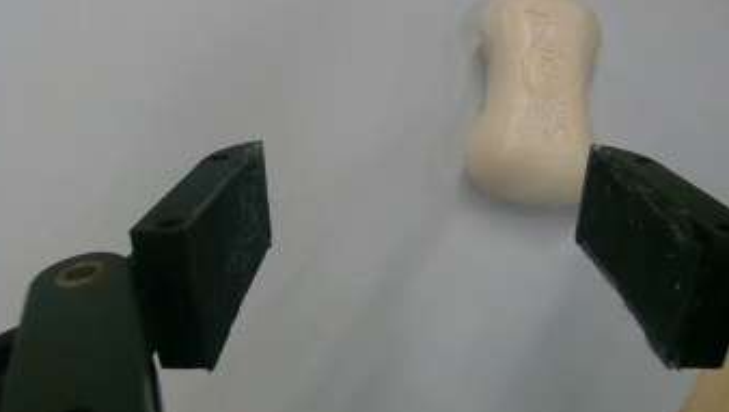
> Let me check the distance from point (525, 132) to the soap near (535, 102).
13 mm
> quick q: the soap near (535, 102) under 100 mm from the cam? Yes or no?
no
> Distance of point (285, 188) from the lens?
198 mm
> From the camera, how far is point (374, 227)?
191 mm
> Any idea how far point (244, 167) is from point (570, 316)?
140 mm
